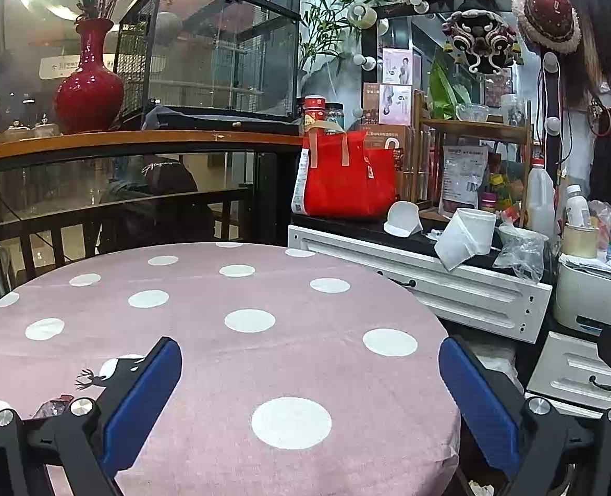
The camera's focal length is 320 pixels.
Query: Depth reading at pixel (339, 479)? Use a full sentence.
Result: Pixel (339, 479) sits 19 centimetres from the camera.
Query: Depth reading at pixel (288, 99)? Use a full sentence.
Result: Pixel (288, 99) sits 111 centimetres from the camera.
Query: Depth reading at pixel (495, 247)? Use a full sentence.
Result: Pixel (495, 247) sits 69 centimetres from the camera.
